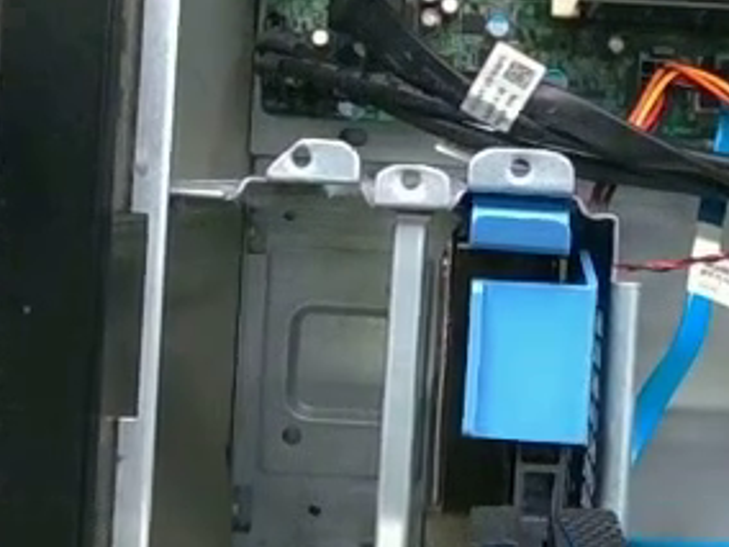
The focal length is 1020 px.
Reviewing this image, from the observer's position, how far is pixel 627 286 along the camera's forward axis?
175 millimetres

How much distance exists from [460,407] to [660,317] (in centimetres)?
16.2

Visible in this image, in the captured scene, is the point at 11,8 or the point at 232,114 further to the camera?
the point at 232,114

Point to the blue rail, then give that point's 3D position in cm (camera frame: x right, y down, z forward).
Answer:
(527, 353), at (2.7, 1.3, 16.7)

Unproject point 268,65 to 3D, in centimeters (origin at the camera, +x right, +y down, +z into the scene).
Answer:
(-2.6, -5.7, 27.9)

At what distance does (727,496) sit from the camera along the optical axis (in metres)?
0.32

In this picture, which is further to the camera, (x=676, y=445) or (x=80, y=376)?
(x=676, y=445)

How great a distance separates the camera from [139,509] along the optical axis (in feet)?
0.55

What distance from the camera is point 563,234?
0.16 m

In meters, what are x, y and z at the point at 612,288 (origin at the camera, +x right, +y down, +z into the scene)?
(0.043, 0.003, 0.176)

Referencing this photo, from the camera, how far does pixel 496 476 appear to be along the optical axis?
0.575 feet

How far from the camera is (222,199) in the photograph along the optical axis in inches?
6.83

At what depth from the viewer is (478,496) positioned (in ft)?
0.58

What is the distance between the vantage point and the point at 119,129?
0.16 m

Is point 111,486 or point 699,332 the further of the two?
point 699,332

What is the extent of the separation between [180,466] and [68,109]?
12.9 cm

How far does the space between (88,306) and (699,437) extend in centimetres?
22.4
